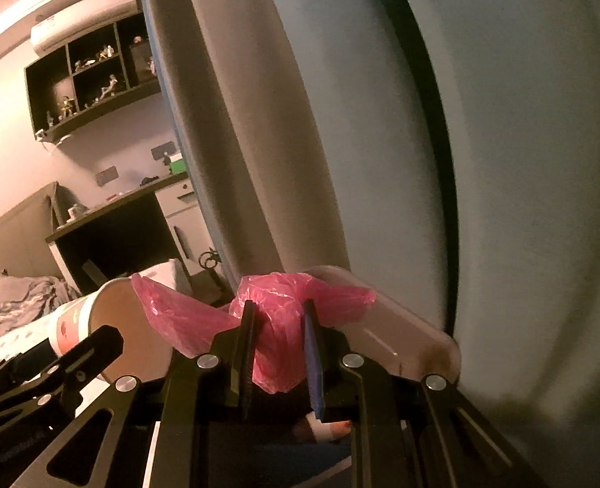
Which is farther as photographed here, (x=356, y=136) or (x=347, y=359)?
(x=356, y=136)

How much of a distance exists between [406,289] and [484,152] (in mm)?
145

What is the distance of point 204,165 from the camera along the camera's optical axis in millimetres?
382

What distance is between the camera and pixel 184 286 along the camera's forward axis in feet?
1.77

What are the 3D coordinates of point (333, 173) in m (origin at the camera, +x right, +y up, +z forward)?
(0.032, 0.067, 0.254)

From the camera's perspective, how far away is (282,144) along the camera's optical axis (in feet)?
0.94

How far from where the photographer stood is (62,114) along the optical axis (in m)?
1.12

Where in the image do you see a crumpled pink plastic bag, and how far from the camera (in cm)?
(276, 309), 11.7 cm

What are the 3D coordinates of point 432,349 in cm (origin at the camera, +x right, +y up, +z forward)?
(11.0, -8.6, 19.3)

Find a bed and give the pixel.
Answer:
[12,309]

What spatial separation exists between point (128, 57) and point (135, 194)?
3.092ft

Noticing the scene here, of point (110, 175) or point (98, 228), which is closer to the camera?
point (98, 228)

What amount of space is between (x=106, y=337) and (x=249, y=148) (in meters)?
0.27

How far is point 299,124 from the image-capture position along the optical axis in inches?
10.52

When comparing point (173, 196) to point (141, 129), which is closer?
point (173, 196)

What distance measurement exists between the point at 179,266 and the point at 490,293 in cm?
61.8

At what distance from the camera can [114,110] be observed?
4.513 feet

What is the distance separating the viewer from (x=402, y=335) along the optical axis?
0.23 metres

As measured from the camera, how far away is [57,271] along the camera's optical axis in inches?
47.27
